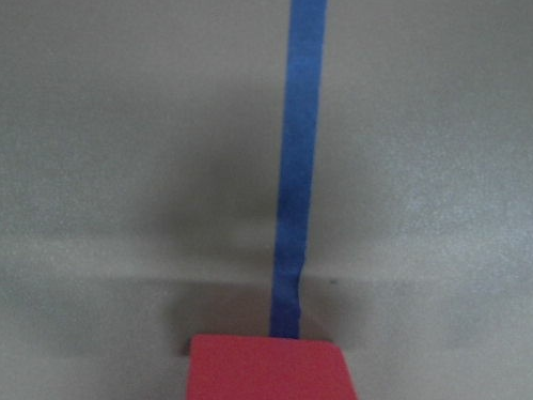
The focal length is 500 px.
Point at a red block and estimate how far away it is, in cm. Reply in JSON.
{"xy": [231, 367], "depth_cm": 14.4}
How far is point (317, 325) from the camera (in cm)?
16.8
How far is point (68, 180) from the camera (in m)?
0.153
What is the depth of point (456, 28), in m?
0.144
